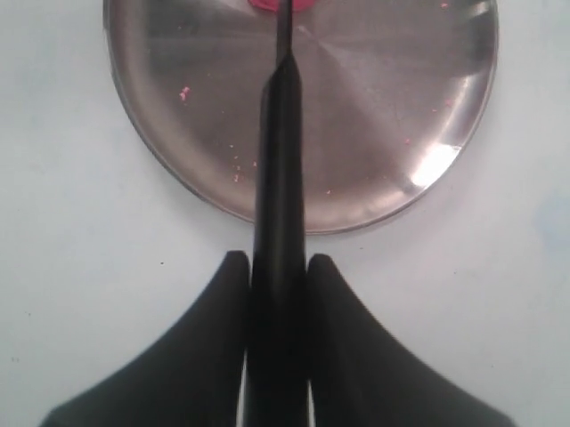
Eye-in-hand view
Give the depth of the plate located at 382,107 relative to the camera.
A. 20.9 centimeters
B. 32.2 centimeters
B
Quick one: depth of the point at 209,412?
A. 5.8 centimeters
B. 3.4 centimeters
A
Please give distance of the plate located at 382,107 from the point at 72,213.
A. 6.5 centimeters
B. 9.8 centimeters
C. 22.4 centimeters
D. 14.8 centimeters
C
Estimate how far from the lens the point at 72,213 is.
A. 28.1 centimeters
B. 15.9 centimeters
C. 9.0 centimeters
A
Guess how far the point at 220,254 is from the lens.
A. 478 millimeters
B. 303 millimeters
B
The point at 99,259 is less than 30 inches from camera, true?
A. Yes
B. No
A
